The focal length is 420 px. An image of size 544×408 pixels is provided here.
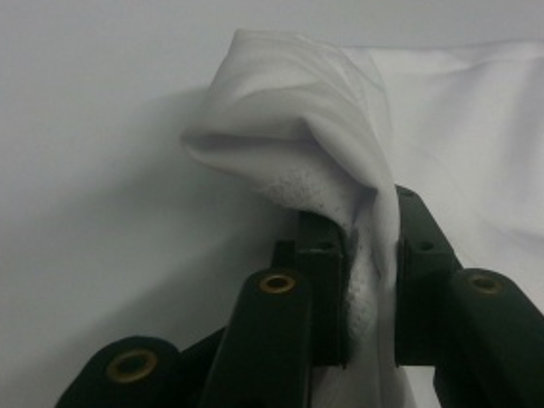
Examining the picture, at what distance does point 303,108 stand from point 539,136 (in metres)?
0.111

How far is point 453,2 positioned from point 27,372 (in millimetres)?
211

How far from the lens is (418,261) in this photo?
0.076 meters

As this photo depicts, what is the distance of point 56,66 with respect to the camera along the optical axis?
0.130 meters

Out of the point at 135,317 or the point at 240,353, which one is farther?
the point at 135,317

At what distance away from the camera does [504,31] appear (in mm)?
186

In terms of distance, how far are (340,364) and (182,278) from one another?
4.6 centimetres

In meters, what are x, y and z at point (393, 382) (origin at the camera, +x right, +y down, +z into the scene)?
(0.025, 0.036, 0.082)

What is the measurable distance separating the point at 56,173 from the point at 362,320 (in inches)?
3.40

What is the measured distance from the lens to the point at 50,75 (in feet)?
0.419

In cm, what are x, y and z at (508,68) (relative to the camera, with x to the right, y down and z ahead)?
(9.8, -5.6, 16.2)

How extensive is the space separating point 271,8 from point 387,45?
0.048 meters

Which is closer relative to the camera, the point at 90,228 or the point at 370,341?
the point at 370,341

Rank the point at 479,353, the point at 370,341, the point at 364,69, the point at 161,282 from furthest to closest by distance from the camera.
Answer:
the point at 364,69 → the point at 161,282 → the point at 370,341 → the point at 479,353

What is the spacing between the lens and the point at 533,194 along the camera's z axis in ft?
0.435

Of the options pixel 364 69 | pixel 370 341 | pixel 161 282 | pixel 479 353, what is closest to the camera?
pixel 479 353

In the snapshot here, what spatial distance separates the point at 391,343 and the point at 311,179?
1.51 inches

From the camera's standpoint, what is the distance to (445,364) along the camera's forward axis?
71 millimetres

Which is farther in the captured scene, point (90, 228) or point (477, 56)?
point (477, 56)

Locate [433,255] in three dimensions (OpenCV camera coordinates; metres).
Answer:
(0.031, 0.010, 0.076)

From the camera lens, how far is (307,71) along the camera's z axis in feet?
0.318

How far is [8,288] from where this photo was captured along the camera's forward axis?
99mm

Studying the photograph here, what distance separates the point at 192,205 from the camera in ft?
0.380
